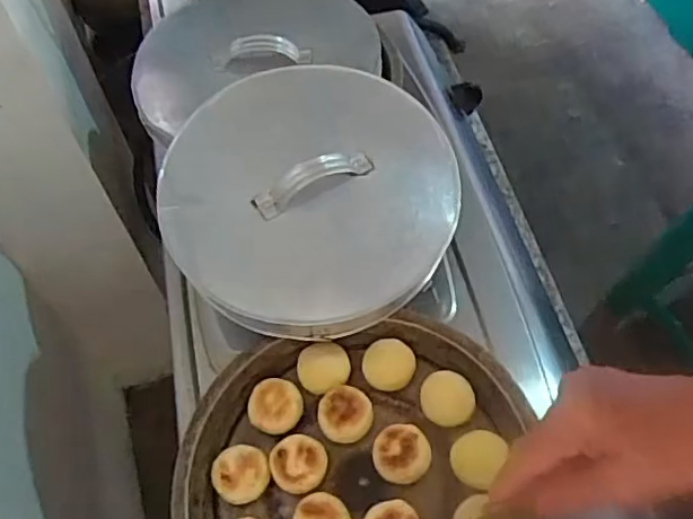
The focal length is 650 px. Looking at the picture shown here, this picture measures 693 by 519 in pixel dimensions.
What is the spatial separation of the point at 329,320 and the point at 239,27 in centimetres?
35.0

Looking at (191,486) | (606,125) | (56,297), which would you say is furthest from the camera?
(606,125)

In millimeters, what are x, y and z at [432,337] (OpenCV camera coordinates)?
(70, 64, 532)

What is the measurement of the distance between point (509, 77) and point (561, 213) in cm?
39.6

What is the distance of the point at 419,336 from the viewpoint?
53.4 cm

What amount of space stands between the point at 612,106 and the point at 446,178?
1010 mm

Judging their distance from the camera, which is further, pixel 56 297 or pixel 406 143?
pixel 56 297

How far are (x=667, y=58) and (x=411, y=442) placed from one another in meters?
1.36

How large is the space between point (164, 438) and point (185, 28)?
2.265 feet

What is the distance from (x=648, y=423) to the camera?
1.094 feet

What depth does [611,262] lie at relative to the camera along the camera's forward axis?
124.8 centimetres

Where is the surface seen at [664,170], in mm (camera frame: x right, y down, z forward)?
(634, -177, 1297)

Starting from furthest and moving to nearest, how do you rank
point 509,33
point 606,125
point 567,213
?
point 509,33 > point 606,125 > point 567,213

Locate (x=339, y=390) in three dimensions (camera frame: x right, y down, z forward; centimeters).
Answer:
(-0.6, 10.3, 51.4)

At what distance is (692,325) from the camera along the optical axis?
1131 mm

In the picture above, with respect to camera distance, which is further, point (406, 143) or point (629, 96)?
point (629, 96)

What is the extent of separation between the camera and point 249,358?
0.53 meters

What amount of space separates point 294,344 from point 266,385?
0.04 meters

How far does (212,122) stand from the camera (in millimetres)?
590

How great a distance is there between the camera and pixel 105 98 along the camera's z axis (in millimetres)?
906

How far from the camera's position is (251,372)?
53.1 cm

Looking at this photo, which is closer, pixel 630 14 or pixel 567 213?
pixel 567 213

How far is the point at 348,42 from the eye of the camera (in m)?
0.68
